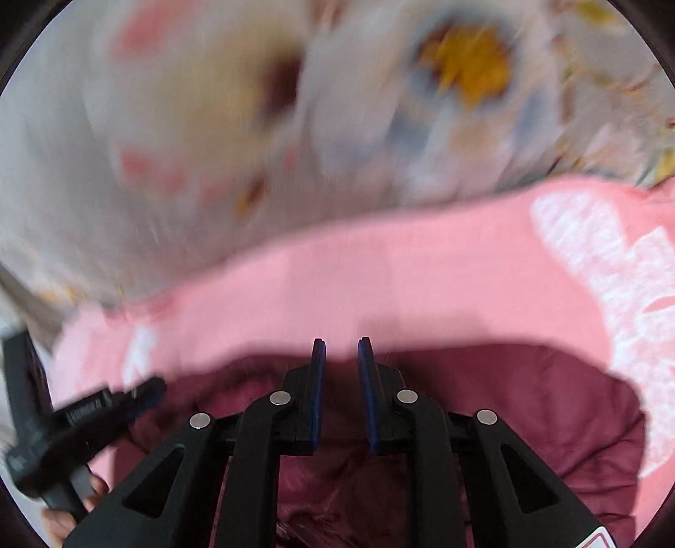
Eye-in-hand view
Depth comparison of the spot at (325,321) and the spot at (280,224): the farther is the spot at (280,224).
The spot at (292,65) is at a depth of 0.108 metres.
Depth comparison of the spot at (430,188) and the spot at (475,271): the farther is the spot at (430,188).
The picture puts the spot at (306,273) at a depth of 0.219 metres.
The spot at (115,253) sits 0.231 metres from the camera.
